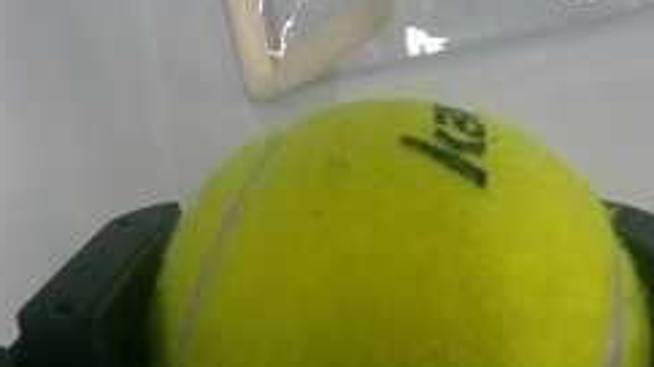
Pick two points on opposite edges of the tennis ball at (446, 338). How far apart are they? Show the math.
Actual span ≈ 6.4 cm
Endpoints: (152, 338), (649, 338)
Span in pixels = 649 - 152 = 497 px
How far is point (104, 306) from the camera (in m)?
0.072
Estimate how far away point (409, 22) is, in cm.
19.5
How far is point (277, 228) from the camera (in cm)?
7.0
